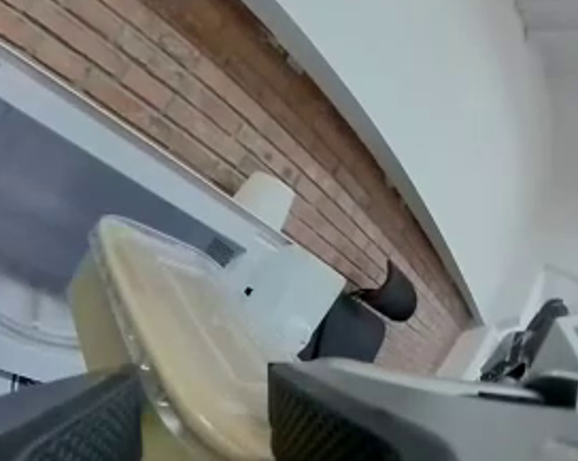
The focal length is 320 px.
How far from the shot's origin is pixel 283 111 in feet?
2.752

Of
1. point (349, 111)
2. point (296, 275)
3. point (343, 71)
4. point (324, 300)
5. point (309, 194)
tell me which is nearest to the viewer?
point (296, 275)

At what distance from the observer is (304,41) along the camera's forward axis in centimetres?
68.0

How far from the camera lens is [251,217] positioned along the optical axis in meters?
0.305

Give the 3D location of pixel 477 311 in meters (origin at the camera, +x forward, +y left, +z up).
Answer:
(2.272, -1.364, -0.574)

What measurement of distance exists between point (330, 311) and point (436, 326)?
1.395 metres

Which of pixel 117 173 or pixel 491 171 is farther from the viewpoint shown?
pixel 491 171

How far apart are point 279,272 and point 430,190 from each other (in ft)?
3.385

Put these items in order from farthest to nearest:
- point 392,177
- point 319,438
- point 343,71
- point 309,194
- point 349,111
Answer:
point 392,177 → point 309,194 → point 349,111 → point 343,71 → point 319,438

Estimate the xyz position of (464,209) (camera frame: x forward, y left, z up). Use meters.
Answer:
(1.468, -0.805, 0.088)

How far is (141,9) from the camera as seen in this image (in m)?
0.531

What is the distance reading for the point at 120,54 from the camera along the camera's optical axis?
53.4cm

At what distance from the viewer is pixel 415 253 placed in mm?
1549

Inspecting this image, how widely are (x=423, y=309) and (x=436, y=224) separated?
737 millimetres

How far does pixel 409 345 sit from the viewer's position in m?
1.921

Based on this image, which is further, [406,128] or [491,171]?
[491,171]

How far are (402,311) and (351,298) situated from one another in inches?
9.21

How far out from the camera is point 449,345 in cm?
251.1

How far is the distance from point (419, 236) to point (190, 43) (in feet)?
4.228

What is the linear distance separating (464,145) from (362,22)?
30.56 inches

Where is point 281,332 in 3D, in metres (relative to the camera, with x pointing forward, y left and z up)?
(0.329, 0.005, -0.105)

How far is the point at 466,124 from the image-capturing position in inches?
49.80
